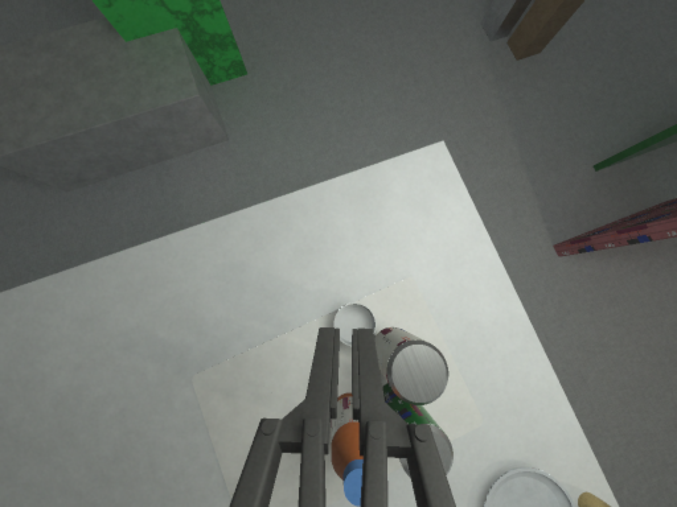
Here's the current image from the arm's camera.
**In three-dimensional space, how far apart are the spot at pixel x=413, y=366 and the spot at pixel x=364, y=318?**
13.0 centimetres

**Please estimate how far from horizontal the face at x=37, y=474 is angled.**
0°

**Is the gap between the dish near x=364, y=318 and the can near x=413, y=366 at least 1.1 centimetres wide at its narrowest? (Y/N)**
N

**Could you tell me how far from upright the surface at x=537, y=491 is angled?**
90°

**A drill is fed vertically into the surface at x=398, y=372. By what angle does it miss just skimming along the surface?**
88°

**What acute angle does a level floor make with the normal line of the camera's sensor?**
81°

